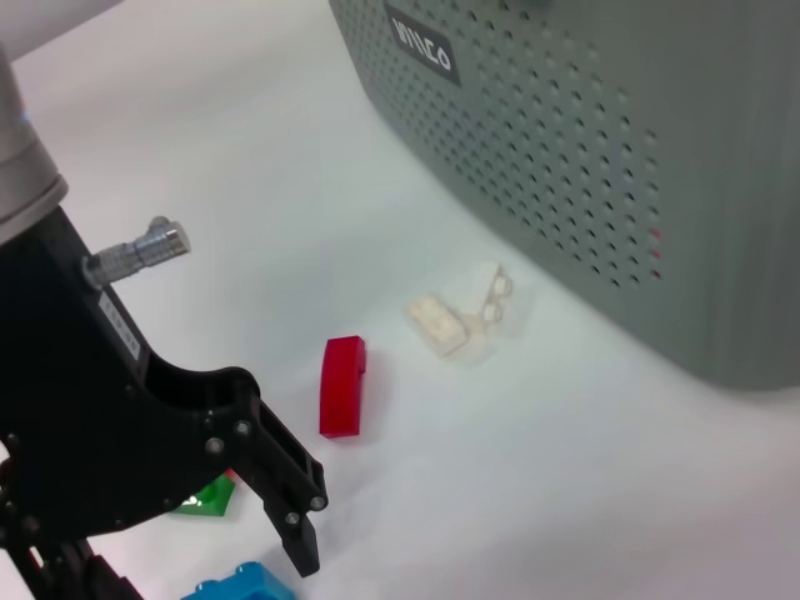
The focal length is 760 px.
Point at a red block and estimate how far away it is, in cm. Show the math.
Location: (345, 353)
Endpoints: (337, 436), (346, 338)
Size in the image = sqrt((346 - 337)**2 + (436 - 338)**2) = 98 px
Actual size ~ 4.5 cm
Depth = focal length * actual size / size in the image = 760 * 4.5 / 98 = 34.9 cm
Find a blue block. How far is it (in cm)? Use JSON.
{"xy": [254, 581], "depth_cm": 26.3}
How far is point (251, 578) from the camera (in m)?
0.264
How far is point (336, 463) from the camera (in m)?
0.319
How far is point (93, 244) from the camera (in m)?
0.466
